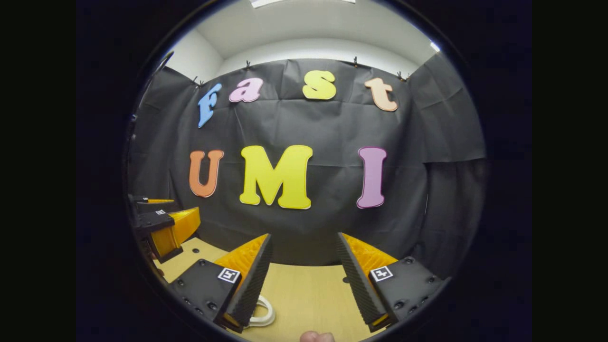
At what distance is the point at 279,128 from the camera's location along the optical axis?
2.325 ft

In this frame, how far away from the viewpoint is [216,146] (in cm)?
74.3

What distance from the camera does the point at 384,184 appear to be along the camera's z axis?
2.286ft

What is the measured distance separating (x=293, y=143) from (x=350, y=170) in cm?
30.0

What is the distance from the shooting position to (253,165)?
0.729 meters

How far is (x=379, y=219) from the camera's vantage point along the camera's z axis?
705 millimetres

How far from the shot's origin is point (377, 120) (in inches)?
26.64

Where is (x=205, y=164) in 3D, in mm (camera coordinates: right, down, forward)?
(-544, -135, 755)

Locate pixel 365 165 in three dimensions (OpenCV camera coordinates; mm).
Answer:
(297, -110, 688)

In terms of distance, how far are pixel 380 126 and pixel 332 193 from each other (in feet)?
1.531

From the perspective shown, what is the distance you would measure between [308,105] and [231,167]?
53.0cm

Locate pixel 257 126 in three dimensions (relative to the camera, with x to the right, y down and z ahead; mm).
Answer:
(-225, -339, 718)

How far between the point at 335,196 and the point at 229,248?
681 millimetres

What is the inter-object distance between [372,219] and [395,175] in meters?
0.277

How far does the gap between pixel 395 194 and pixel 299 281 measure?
0.676 meters

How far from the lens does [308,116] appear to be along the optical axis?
0.697 meters

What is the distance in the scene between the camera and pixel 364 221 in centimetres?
70.7

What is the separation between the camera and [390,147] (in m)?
0.678
